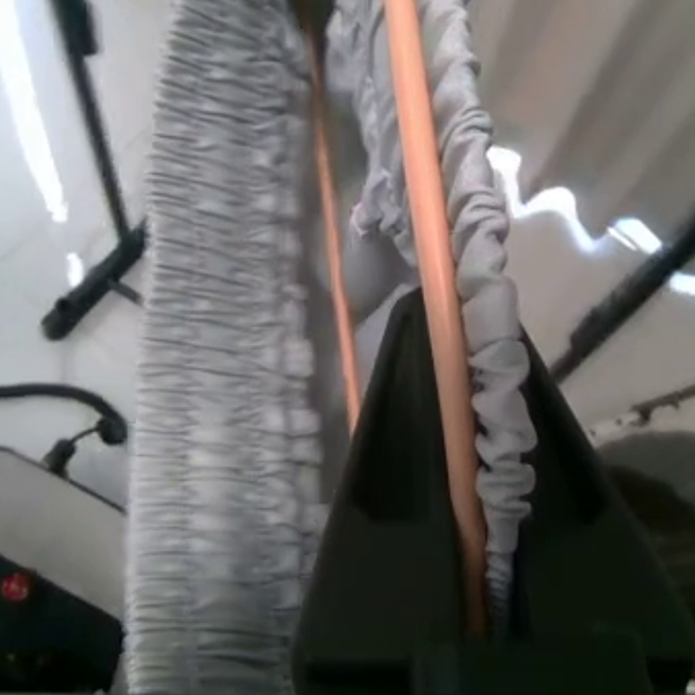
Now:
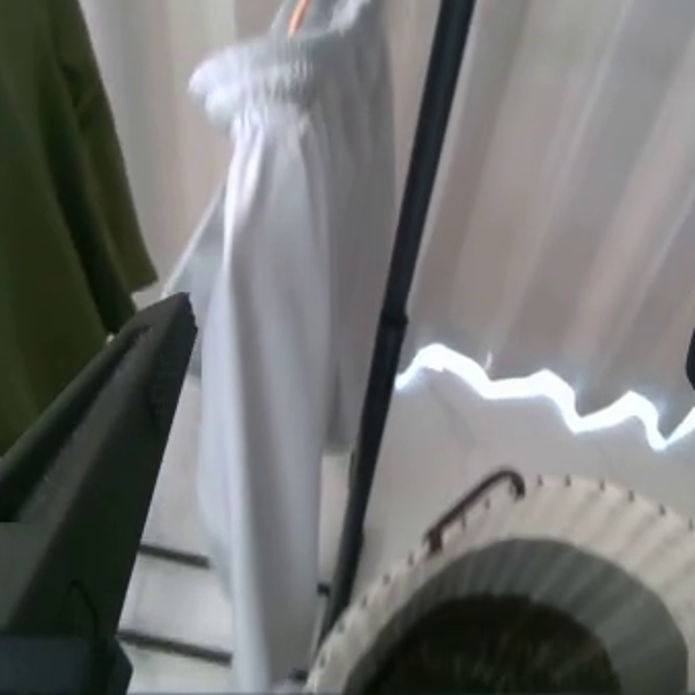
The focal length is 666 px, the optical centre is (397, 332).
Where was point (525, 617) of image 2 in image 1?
[660, 502]
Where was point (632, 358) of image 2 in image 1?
out of view
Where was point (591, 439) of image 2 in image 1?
out of view
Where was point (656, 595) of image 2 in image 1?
out of view
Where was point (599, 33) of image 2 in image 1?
out of view
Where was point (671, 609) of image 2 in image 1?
out of view
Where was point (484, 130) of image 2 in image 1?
out of view
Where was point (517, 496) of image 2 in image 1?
out of view
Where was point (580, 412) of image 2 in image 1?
out of view
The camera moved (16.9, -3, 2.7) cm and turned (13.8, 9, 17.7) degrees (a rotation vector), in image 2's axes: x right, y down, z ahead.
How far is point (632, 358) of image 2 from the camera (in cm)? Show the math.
Same point in image 1: out of view, so can't triangulate
Depth ≈ 147.9 cm
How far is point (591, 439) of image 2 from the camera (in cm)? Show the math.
Same point in image 1: out of view, so can't triangulate
Depth ≈ 151.8 cm
